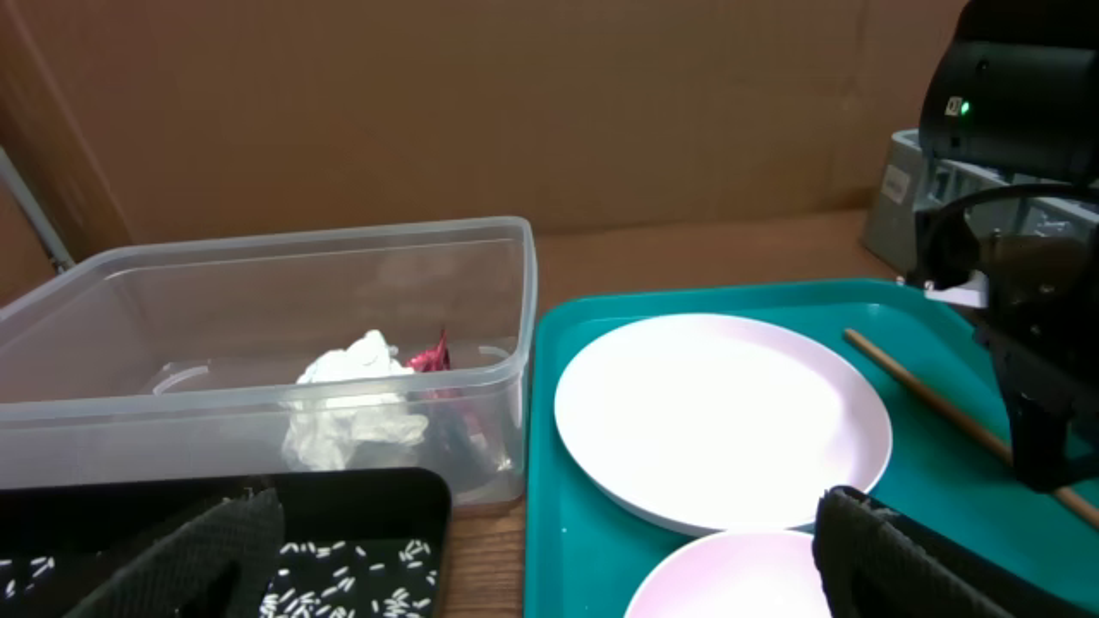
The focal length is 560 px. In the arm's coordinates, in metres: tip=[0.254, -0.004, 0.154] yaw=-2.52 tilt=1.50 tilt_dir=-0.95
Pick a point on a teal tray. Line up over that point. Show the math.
Teal tray: at (596, 548)
Going straight down, the gripper lands: below the picture
Error right in the picture ≈ 0.014 m
Error up in the picture ≈ 0.112 m
Picture right, in the arm's axes = (cos(yaw), sin(yaw)) = (cos(-2.52), sin(-2.52)) = (-0.813, -0.582)
Picture up, in the arm's axes = (-sin(yaw), cos(yaw)) = (0.582, -0.813)
Move = error right × picture right + error up × picture up = 0.014 × (-0.813, -0.582) + 0.112 × (0.582, -0.813) = (0.054, -0.099) m
Goal = tip + move = (0.254, -0.004) + (0.054, -0.099) = (0.308, -0.103) m
Distance to move = √(0.054² + (-0.099)²) = 0.113 m
Lined up before moving (within 0.02 m)? 0.113 ≥ 0.02, so no
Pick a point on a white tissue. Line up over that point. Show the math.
White tissue: at (337, 423)
Going straight down, the gripper lands: below the picture
Error right in the picture ≈ -0.102 m
Error up in the picture ≈ 0.127 m
Picture right, in the arm's axes = (cos(yaw), sin(yaw)) = (cos(-2.52), sin(-2.52)) = (-0.813, -0.582)
Picture up, in the arm's axes = (-sin(yaw), cos(yaw)) = (0.582, -0.813)
Move = error right × picture right + error up × picture up = -0.102 × (-0.813, -0.582) + 0.127 × (0.582, -0.813) = (0.157, -0.044) m
Goal = tip + move = (0.254, -0.004) + (0.157, -0.044) = (0.411, -0.048) m
Distance to move = √(0.157² + (-0.044)²) = 0.163 m
Lined up before moving (within 0.02 m)? 0.163 ≥ 0.02, so no
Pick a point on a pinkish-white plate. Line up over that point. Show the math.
Pinkish-white plate: at (742, 574)
Going straight down, the gripper lands: below the picture
Error right in the picture ≈ 0.069 m
Error up in the picture ≈ 0.071 m
Picture right, in the arm's axes = (cos(yaw), sin(yaw)) = (cos(-2.52), sin(-2.52)) = (-0.813, -0.582)
Picture up, in the arm's axes = (-sin(yaw), cos(yaw)) = (0.582, -0.813)
Move = error right × picture right + error up × picture up = 0.069 × (-0.813, -0.582) + 0.071 × (0.582, -0.813) = (-0.015, -0.098) m
Goal = tip + move = (0.254, -0.004) + (-0.015, -0.098) = (0.239, -0.102) m
Distance to move = √((-0.015)² + (-0.098)²) = 0.099 m
Lined up before moving (within 0.02 m)? 0.099 ≥ 0.02, so no
